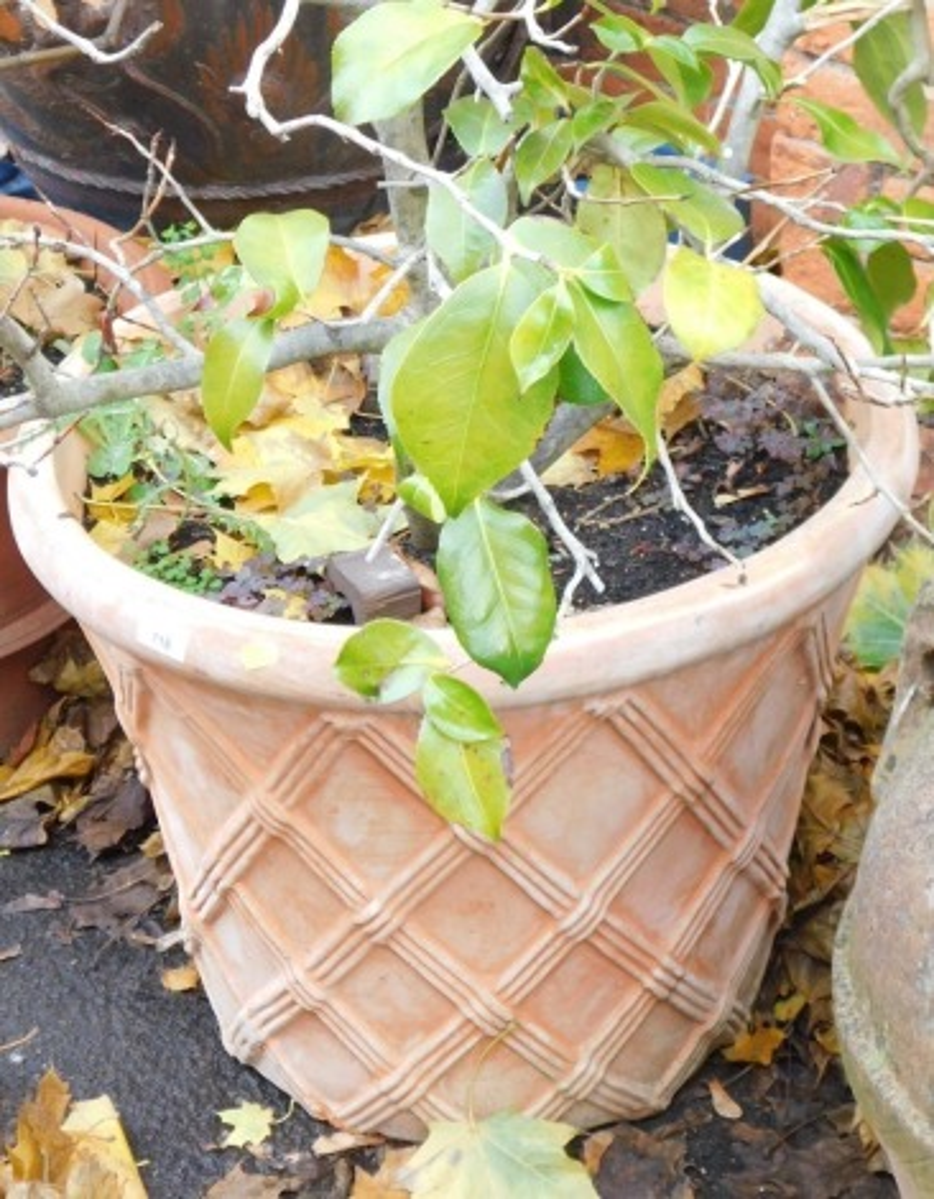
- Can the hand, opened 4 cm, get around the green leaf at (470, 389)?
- no
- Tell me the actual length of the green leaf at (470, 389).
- approximately 10.5 cm
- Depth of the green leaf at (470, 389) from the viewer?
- approximately 108.2 cm
